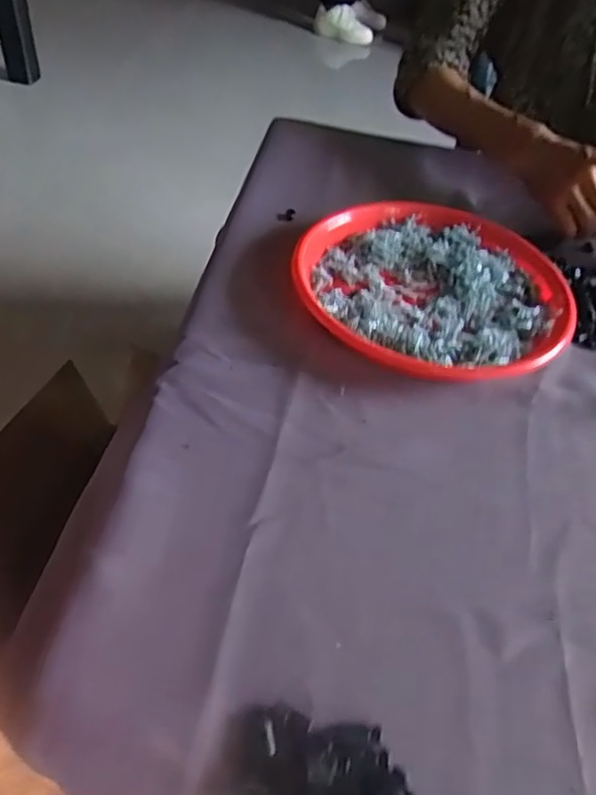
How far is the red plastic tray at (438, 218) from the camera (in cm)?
52.6
